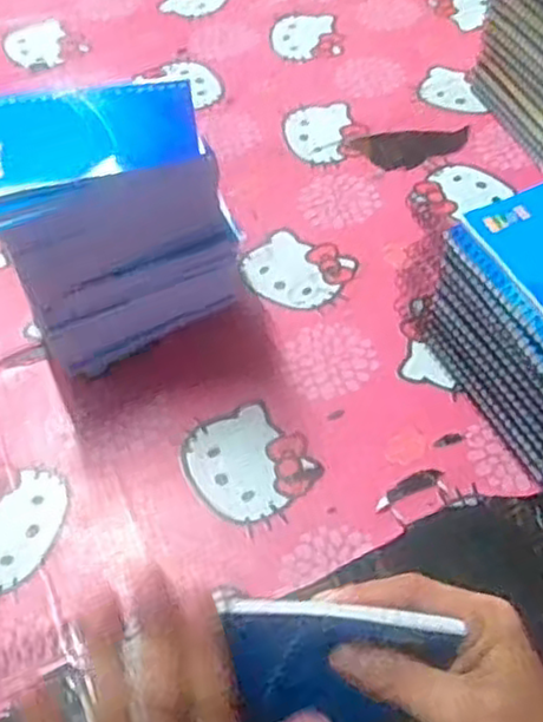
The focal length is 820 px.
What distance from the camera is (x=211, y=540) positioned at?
0.505 metres

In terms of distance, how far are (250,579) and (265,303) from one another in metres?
0.211

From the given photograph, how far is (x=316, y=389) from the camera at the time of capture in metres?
0.568

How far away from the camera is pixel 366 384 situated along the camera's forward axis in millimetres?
569

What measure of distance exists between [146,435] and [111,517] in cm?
6.2

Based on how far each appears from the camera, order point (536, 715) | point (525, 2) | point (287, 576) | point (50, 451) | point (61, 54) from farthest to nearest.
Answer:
point (61, 54), point (525, 2), point (50, 451), point (287, 576), point (536, 715)

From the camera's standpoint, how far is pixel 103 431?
0.554 m

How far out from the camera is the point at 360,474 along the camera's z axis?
528mm

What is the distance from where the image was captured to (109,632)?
358 mm

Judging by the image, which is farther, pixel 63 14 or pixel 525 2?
pixel 63 14

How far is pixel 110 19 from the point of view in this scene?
860mm

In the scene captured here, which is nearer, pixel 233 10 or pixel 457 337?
pixel 457 337

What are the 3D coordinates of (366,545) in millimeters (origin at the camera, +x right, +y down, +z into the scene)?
(58, 111, 502)

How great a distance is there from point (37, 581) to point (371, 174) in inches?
16.39

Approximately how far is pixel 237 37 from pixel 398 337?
41.9 cm

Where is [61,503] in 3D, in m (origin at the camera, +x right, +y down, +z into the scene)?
(-0.129, 0.088, 0.527)

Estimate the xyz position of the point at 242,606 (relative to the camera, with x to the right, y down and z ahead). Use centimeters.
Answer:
(-1.2, 10.7, 36.7)

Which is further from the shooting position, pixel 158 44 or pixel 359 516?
pixel 158 44

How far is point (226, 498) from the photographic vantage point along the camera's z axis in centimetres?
52.2

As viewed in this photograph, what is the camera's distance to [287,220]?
666 mm

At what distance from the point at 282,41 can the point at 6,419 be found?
0.485 metres

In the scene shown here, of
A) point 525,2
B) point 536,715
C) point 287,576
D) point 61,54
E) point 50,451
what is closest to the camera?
point 536,715

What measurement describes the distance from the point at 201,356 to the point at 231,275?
0.212 ft
